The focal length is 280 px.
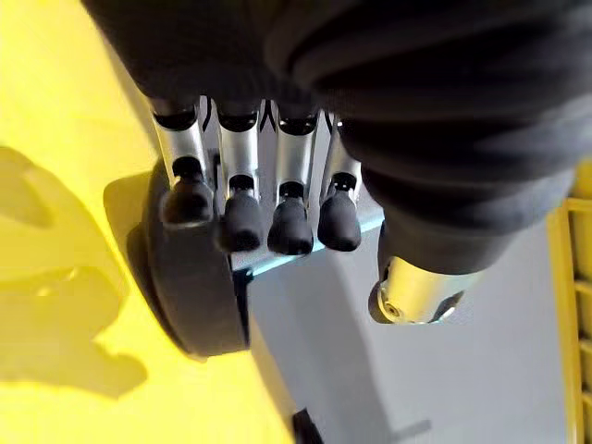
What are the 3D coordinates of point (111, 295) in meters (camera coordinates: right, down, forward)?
(-0.100, 0.033, 0.147)

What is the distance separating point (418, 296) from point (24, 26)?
28.1cm

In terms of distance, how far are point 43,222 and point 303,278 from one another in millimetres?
748

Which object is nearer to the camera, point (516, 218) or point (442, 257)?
point (516, 218)

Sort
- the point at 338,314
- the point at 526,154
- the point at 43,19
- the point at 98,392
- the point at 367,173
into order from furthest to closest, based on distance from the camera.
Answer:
the point at 338,314 > the point at 43,19 > the point at 98,392 > the point at 367,173 > the point at 526,154

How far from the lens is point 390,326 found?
93.5 cm

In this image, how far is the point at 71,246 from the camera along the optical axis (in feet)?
0.442

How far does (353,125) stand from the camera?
0.233ft

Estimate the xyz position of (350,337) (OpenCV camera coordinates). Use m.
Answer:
(0.149, 0.340, 0.908)

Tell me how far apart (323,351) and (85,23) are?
896 mm

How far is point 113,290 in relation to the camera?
0.150 meters

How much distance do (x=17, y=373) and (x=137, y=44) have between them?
107 mm

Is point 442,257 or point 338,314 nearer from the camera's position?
point 442,257

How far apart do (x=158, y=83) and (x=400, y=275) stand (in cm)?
13.3

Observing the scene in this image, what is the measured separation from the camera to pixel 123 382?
13.2cm

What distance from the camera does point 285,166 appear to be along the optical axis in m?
0.137

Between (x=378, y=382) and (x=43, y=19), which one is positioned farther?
(x=378, y=382)

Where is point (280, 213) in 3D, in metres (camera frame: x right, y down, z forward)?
(-0.012, -0.009, 0.144)

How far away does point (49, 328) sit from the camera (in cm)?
10.7

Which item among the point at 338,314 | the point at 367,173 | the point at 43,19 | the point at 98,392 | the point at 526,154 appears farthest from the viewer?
the point at 338,314

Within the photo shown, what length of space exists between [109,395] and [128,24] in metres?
0.138

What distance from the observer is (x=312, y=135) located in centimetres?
12.5

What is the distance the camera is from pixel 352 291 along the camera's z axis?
34.95 inches
